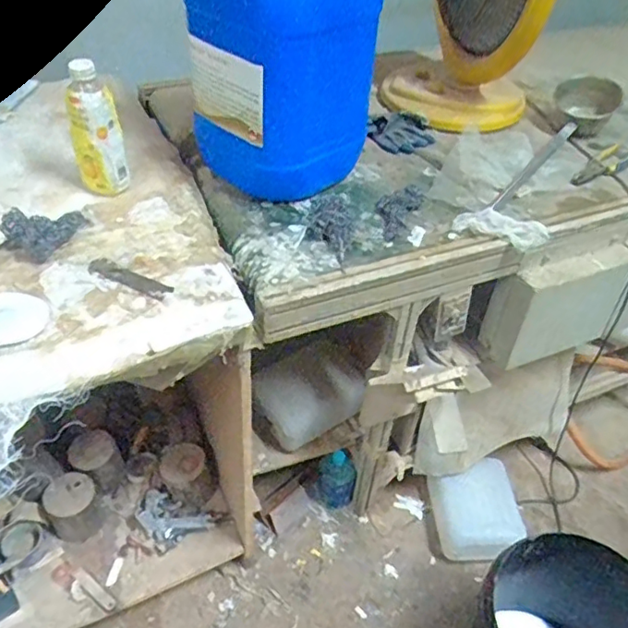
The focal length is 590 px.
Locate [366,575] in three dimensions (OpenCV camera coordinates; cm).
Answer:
(12.6, 63.3, 143.2)

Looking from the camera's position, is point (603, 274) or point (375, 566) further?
point (375, 566)

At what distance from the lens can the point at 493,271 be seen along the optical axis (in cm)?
109.0

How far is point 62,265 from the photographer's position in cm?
91.5

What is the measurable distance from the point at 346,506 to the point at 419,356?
518mm

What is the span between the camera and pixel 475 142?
1.245 meters

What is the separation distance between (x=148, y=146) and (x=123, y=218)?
0.802ft

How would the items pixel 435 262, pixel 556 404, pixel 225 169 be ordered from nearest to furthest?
pixel 435 262
pixel 225 169
pixel 556 404

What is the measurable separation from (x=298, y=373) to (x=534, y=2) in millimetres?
909

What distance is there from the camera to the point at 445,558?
4.716ft

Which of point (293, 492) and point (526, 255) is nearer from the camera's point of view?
point (526, 255)

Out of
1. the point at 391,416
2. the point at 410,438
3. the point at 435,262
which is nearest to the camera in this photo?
the point at 435,262

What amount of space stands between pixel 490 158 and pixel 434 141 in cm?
15.2

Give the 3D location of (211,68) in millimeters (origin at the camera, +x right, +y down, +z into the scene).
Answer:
(-170, -408, 986)

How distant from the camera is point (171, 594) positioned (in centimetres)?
138.8

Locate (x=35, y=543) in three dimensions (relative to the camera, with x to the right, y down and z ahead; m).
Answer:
(-0.621, 0.511, 1.320)

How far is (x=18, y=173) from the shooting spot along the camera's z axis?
3.607 feet

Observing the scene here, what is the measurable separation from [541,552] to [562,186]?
29.20 inches

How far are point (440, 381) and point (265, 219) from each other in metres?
0.425

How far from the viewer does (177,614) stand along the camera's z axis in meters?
1.353

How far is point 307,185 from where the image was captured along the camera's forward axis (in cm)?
107.6

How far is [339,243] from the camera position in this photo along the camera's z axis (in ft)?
3.283

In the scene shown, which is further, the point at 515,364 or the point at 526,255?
the point at 515,364
